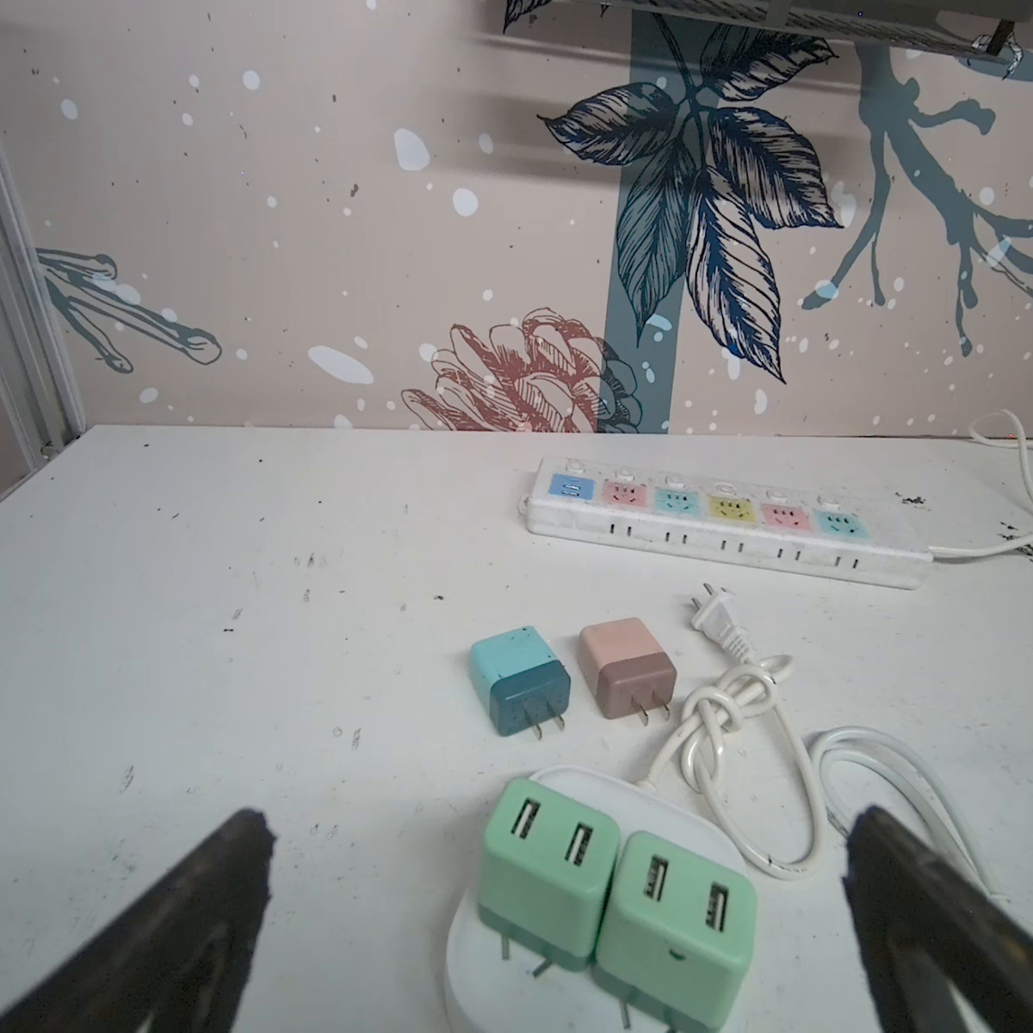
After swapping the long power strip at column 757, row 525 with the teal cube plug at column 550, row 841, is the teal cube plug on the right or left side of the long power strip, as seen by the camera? right
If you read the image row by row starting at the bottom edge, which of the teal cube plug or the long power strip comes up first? the teal cube plug
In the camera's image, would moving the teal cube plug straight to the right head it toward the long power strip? yes
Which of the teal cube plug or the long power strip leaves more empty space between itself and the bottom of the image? the long power strip
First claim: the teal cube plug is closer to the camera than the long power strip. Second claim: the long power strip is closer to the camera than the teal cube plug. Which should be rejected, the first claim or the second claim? the second claim
